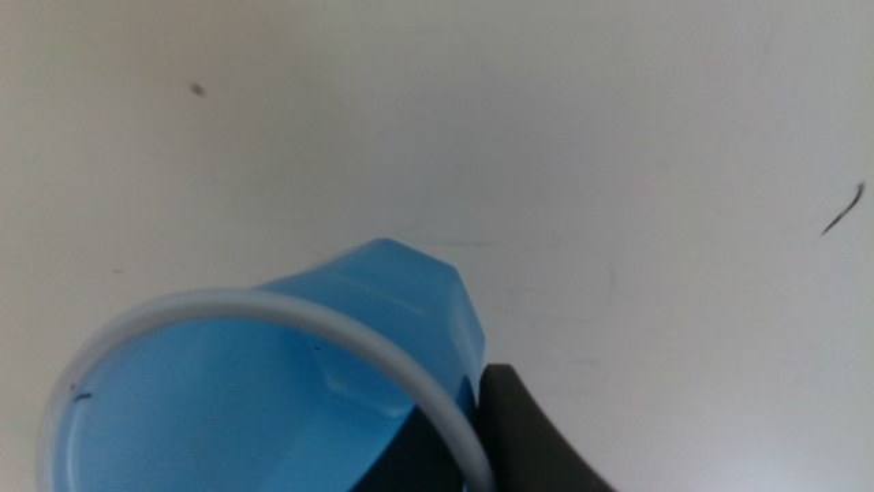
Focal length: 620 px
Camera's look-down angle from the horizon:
78°
